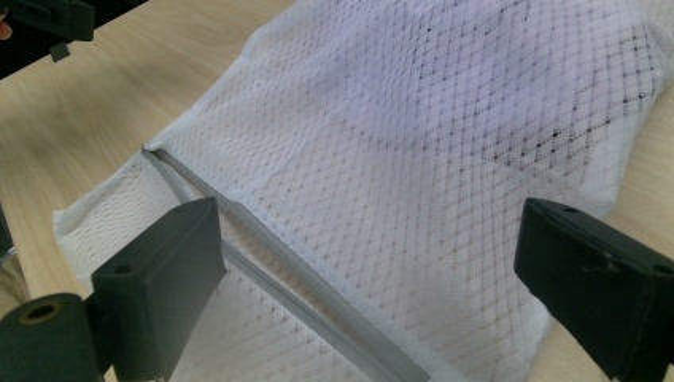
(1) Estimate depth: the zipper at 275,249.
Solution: 19.2 cm
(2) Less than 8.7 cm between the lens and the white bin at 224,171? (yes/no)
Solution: I don't see a white bin.
